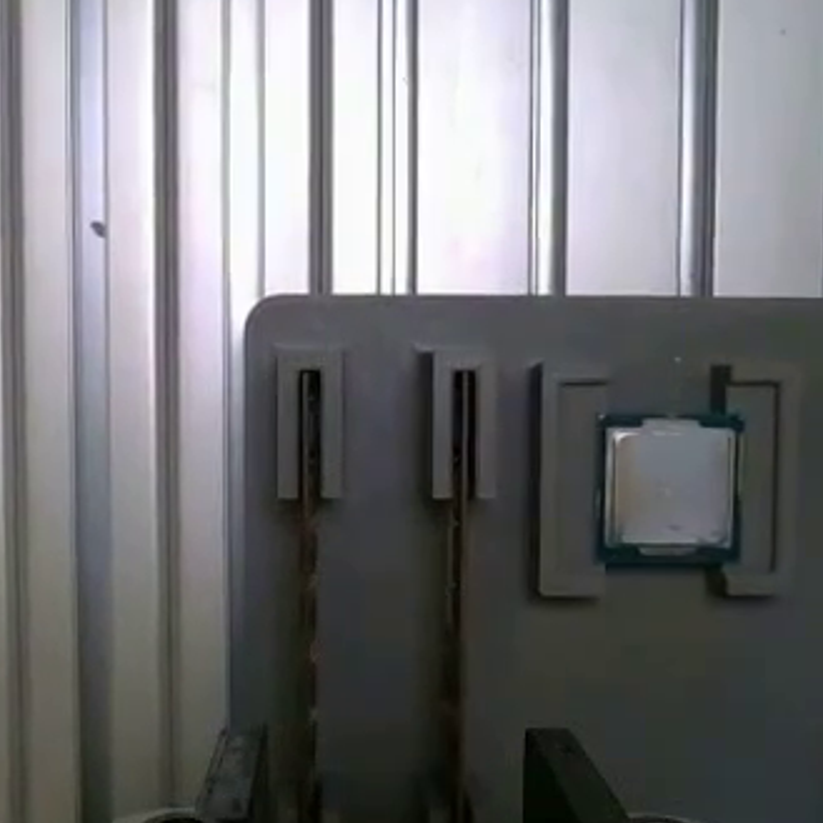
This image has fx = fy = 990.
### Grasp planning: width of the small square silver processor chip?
3.3 cm

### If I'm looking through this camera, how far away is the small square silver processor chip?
24.1 cm

